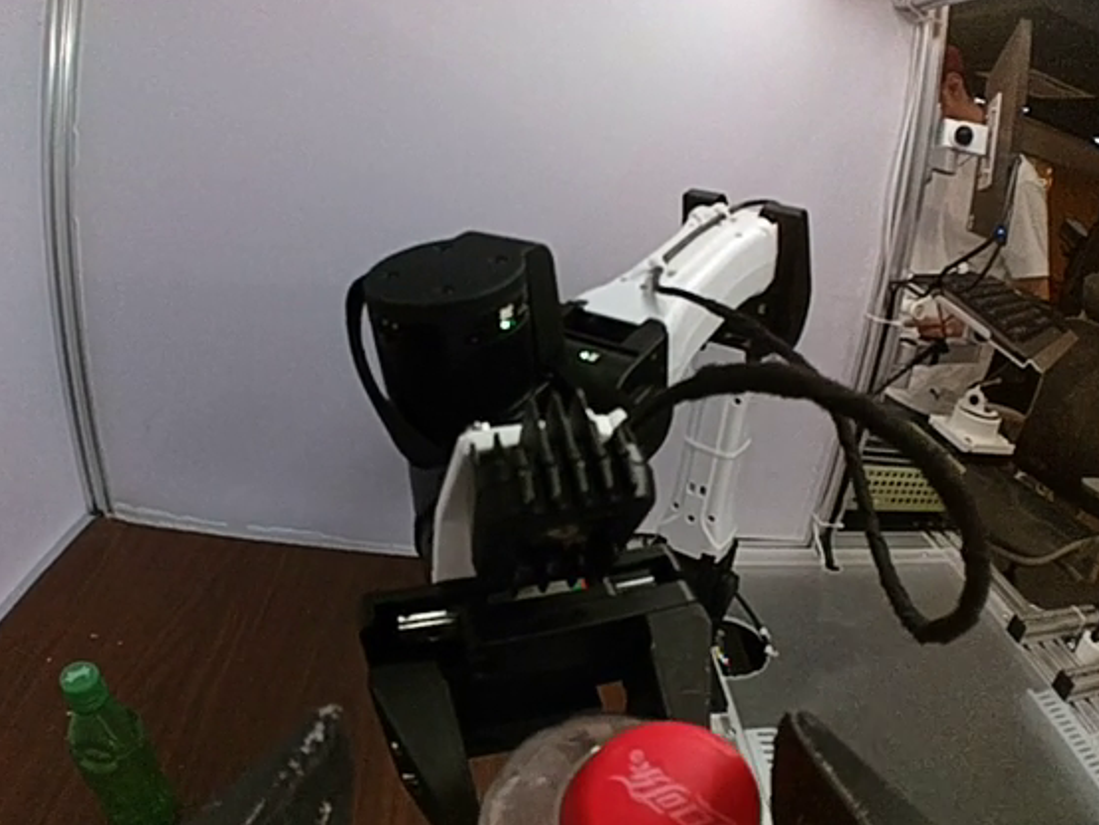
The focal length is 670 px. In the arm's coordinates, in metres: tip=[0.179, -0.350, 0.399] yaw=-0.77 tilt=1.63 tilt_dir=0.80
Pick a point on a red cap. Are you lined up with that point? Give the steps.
Red cap: pixel (659, 794)
Where the gripper would land if it went straight down: (562, 749)
Gap right in the image ≈ 0.013 m
Gap up in the image ≈ -0.009 m
Image right, in the arm's axes = (cos(yaw), sin(yaw)) = (cos(-0.77), sin(-0.77)) = (0.718, -0.696)
Image up, in the arm's axes = (-sin(yaw), cos(yaw)) = (0.696, 0.718)
Move = gap right × image right + gap up × image up = 0.013 × (0.718, -0.696) + (-0.009) × (0.696, 0.718) = (0.003, -0.016) m
Target = tip + move = (0.179, -0.350) + (0.003, -0.016) = (0.182, -0.366) m
Length of the move = √(0.003² + (-0.016)²) = 0.016 m
Lined up (within 0.02 m)? 0.016 < 0.02, so yes
